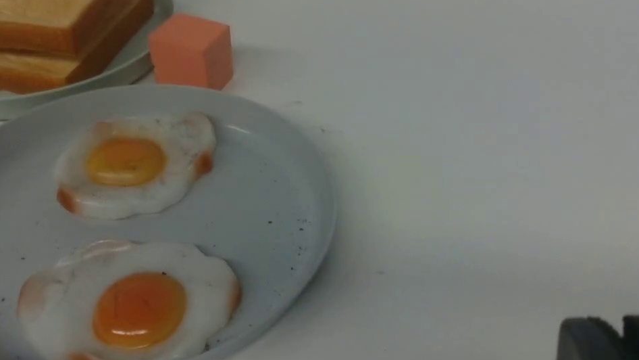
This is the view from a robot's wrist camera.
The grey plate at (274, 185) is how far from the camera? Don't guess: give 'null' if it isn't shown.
325 mm
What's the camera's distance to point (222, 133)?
349 mm
